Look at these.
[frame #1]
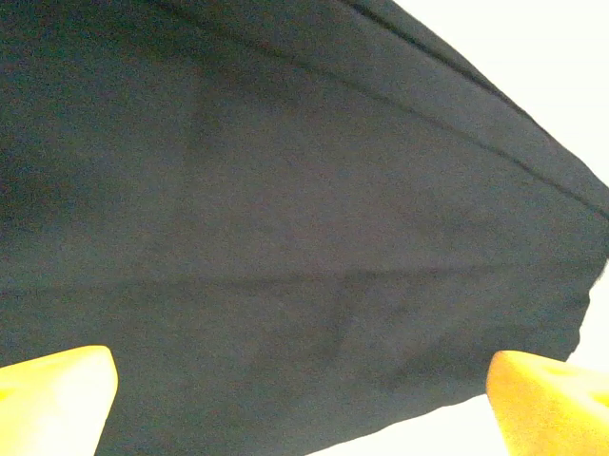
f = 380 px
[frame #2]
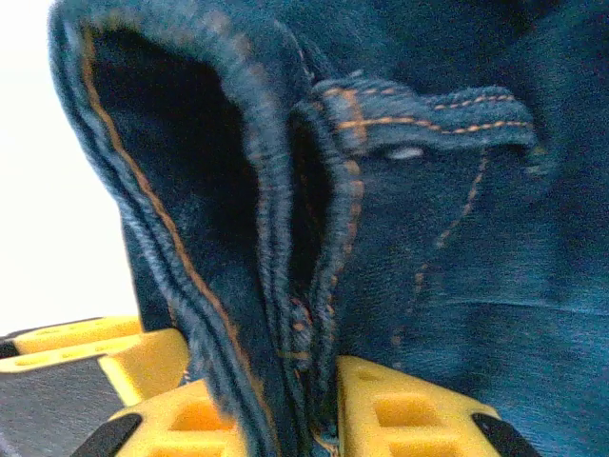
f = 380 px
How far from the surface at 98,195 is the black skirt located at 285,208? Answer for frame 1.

79mm

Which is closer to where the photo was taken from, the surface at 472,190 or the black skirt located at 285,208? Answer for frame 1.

the black skirt located at 285,208

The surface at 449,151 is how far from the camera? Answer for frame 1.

226mm

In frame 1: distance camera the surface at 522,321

314mm

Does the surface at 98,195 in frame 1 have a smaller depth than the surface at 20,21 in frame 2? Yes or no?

yes

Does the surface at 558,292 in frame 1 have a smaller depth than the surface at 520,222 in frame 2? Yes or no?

no

